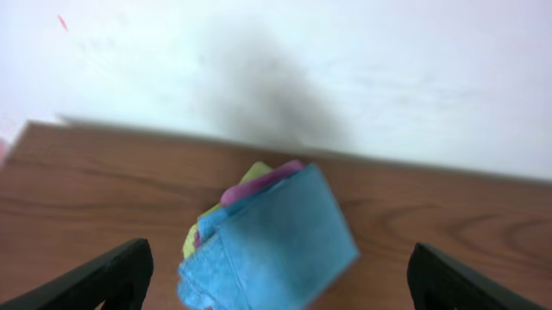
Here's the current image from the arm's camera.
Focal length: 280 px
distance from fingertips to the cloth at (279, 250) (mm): 201
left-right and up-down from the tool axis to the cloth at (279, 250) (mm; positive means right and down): (1, 141)
